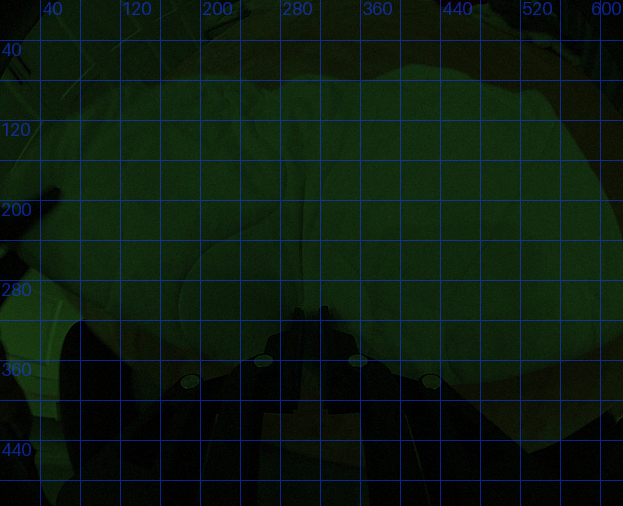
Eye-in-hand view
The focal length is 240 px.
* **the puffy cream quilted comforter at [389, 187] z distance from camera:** 12 cm
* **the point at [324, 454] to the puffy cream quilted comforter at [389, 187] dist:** 17 cm
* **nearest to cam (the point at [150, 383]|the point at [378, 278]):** the point at [378, 278]
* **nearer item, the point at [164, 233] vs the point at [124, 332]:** the point at [164, 233]
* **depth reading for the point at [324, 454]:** 12 cm
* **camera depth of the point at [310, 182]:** 15 cm
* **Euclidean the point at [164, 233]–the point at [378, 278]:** 12 cm
